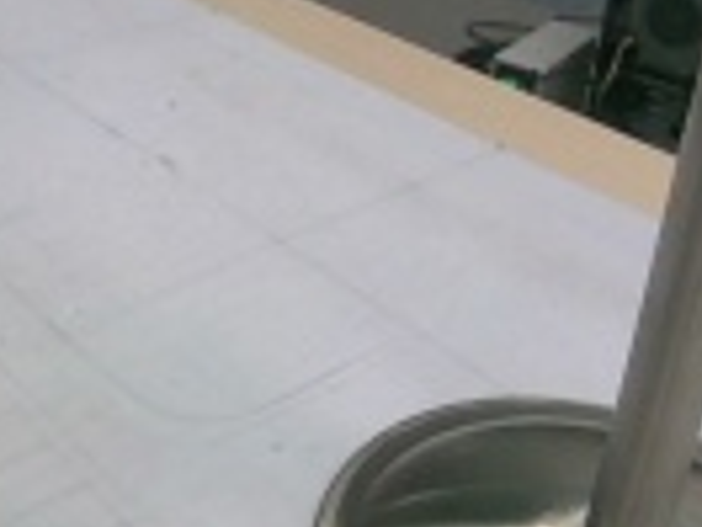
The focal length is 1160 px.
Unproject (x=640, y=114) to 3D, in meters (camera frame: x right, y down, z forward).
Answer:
(0.407, -0.223, 1.822)

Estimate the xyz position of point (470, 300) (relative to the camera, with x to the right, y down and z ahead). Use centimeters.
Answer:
(3.9, 1.2, 43.3)

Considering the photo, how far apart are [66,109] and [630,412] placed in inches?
12.83

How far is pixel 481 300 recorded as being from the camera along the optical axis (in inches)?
17.08

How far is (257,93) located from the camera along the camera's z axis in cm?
56.4

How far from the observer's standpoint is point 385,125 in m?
0.546

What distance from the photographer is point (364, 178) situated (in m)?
0.502

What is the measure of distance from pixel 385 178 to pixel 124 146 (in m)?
0.113

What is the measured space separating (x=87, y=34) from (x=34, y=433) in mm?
315

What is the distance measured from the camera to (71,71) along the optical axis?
56.6 centimetres

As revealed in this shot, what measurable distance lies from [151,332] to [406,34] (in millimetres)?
1960

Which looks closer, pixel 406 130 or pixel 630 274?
pixel 630 274

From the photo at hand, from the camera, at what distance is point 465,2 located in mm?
2445

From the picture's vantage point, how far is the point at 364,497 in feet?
1.121

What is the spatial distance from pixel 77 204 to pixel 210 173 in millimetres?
62

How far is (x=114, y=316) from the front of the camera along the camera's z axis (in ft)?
1.312

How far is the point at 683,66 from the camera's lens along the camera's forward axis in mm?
1754

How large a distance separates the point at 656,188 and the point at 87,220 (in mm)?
258

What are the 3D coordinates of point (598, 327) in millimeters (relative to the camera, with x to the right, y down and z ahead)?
(80, 20, 430)
